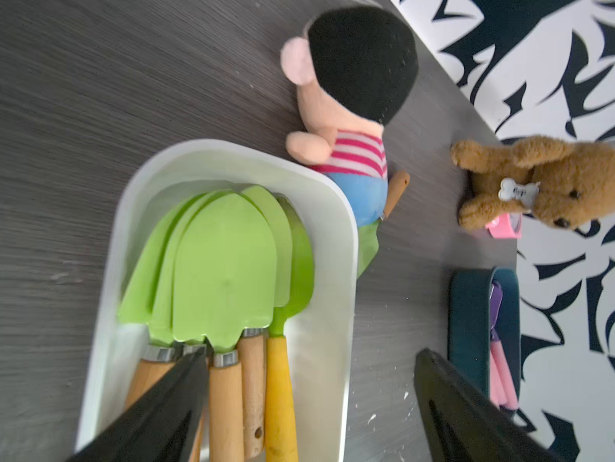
Prompt: Relative to the hand, does the wooden handle near 226,389 fall on the left or right?
Response: Left, no doubt.

Prompt: What depth does the camera see the white box near 318,371 at?
Response: About 21.2cm.

Prompt: distance gripper fingertips→the yellow handle near 280,422?
Response: 12.7cm.

Prompt: how far do the fingers have to go forward to get to the wooden handle near 226,389
Response: Approx. 4.4cm.

Prompt: Is the target, the white box near 318,371, left or right of where the fingers are?
Response: It's right for the white box near 318,371.

